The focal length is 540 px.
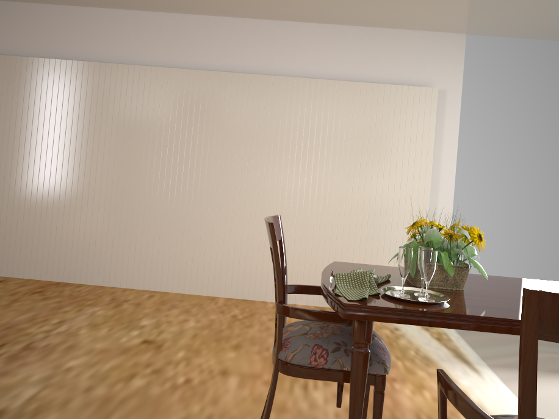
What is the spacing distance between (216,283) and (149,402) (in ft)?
7.10

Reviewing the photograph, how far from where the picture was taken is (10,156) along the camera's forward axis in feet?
15.7

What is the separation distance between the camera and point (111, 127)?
4.72 meters

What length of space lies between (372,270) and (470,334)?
8.45 feet

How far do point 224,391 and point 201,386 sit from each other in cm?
13

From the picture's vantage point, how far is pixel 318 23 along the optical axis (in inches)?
182

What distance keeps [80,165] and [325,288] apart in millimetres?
3638

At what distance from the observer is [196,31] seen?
185 inches

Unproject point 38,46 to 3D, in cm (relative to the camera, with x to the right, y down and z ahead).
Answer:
(-217, -147, 480)

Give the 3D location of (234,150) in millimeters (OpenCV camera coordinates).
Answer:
(-394, -509, 4663)

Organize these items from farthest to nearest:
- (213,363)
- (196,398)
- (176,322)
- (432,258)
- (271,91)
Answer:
(271,91) > (176,322) > (213,363) > (196,398) > (432,258)

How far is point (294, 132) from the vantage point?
15.2ft

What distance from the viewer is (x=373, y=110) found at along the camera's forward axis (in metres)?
4.56

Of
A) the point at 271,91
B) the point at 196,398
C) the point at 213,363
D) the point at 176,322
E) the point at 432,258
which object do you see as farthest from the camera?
the point at 271,91

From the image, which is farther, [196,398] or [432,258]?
[196,398]

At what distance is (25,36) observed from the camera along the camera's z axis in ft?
15.7

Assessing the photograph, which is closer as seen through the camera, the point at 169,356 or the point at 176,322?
the point at 169,356

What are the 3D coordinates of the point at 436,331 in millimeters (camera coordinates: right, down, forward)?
(1204, 930, 4198)

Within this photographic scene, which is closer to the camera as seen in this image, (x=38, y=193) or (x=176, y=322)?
(x=176, y=322)

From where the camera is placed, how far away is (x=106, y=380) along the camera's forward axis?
2803mm

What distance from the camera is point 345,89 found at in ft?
15.0

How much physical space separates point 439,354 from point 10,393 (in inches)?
99.1

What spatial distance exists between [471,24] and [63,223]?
3.86 meters
